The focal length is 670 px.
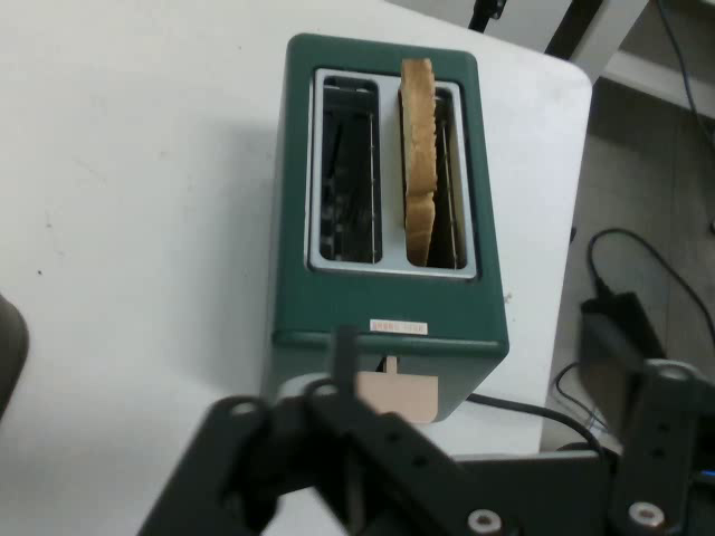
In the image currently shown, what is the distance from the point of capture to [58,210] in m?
0.52

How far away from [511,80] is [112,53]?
14.60 inches

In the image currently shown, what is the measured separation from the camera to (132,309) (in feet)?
1.62

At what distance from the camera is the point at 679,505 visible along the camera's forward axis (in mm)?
94

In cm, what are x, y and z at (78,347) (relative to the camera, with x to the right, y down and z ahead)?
(-19.5, 5.6, 47.5)

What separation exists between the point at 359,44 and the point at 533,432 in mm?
303

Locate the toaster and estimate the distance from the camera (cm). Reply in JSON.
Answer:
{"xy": [385, 190], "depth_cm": 38.8}

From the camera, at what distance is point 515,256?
0.57 metres

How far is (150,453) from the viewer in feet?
1.48

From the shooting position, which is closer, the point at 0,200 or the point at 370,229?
the point at 370,229

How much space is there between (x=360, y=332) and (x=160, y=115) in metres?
0.33

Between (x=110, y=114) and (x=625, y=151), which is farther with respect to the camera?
(x=625, y=151)

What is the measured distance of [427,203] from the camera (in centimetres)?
36.5

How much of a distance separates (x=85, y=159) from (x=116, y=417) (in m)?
0.21

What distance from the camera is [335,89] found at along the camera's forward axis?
0.43 m

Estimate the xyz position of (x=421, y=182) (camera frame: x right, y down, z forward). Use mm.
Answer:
(33, -44, 352)

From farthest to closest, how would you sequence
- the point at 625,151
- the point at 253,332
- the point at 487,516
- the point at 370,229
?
the point at 625,151 → the point at 253,332 → the point at 370,229 → the point at 487,516

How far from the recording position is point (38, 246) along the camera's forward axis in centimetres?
50.4
